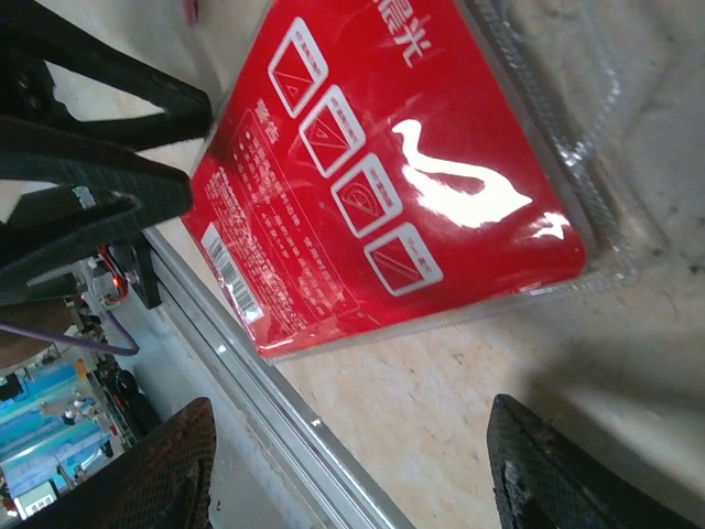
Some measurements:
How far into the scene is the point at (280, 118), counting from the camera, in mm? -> 114mm
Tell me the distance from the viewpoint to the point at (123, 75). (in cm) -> 13.3cm
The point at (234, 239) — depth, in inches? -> 6.3in
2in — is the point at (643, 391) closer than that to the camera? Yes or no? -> no
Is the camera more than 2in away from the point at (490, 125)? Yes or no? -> yes
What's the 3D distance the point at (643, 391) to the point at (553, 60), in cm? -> 5.5cm
